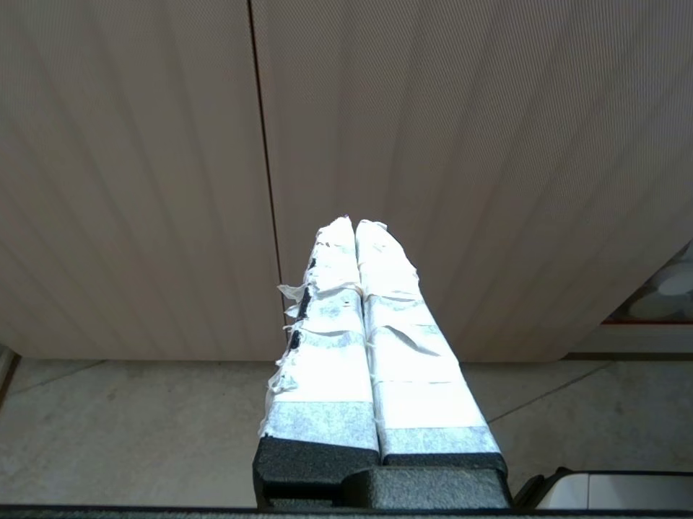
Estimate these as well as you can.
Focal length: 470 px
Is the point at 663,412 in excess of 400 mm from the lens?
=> yep
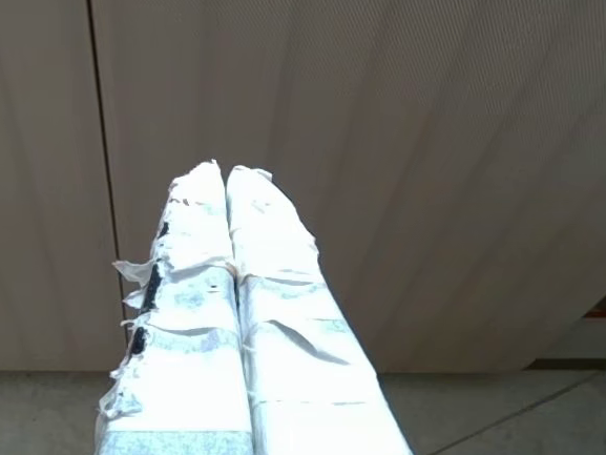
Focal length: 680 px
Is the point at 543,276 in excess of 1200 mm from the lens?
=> nope
